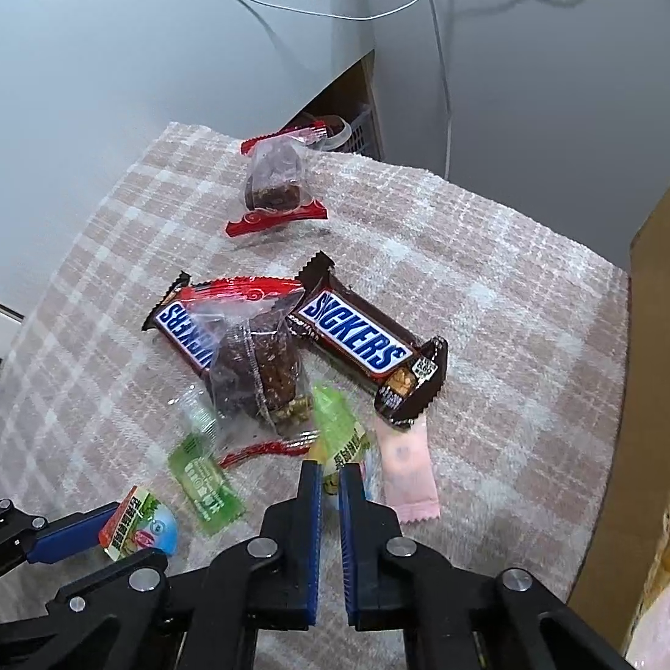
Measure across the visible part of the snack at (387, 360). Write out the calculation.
Actual size ≈ 7.0 cm
Opposite edges: (302, 299), (436, 395)
Size in pixels = sqrt((436 - 302)^2 + (395 - 299)^2) = 165 px
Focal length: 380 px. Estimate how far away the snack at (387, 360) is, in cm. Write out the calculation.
Distance = focal length * actual size / size in pixels = 380 * 7.0 / 165 = 16.1 cm
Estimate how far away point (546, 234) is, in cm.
16.4
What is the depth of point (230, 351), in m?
0.145
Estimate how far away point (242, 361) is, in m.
0.143
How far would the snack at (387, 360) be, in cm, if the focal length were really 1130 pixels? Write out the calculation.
Distance = focal length * actual size / size in pixels = 1130 * 7.0 / 165 = 47.9 cm
